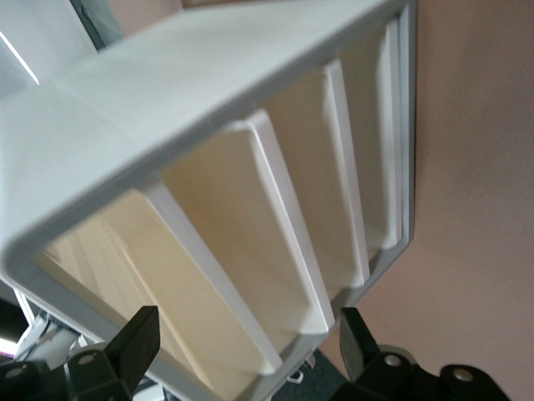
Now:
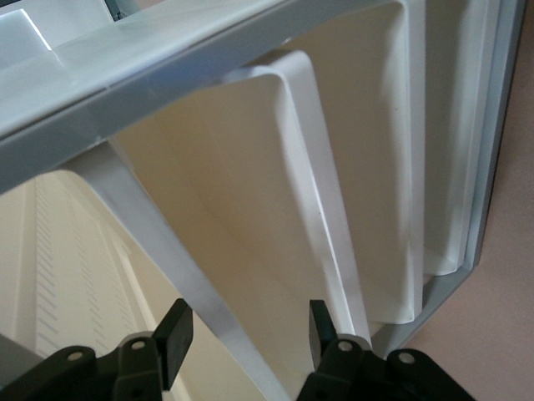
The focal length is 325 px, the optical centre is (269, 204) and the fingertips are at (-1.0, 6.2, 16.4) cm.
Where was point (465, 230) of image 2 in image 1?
[399, 214]
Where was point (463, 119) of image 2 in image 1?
[386, 132]
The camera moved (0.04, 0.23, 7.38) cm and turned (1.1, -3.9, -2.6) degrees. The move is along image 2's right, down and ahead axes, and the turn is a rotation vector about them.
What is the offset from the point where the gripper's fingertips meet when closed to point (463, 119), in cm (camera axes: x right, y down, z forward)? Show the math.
Match in image 1: (386, 132)
Lens distortion: small
With the camera's turn undone = (386, 132) rotated by (-1.1, 3.9, 2.6) degrees = (414, 143)
Shift in x = 414 - 463 = -49 px
Pixels from centre = 414 - 269 = 145 px
Depth = (focal length * move right - pixels from centre * move ahead) / shift = (325 * 0.04 - 145 * 7.38) / (-49) = (13 - 1070.1) / (-49) = -1057.1 / (-49) = 21.6 cm
Right of the camera ~ 13.1 cm
Down from the camera ~ -5.7 cm
From the fingertips = (right, down, depth) - fingertips = (13.1, -5.7, 21.6) - (-1.0, 6.2, 16.4) = (14.1, -11.9, 5.2) cm
Between the fingers? no
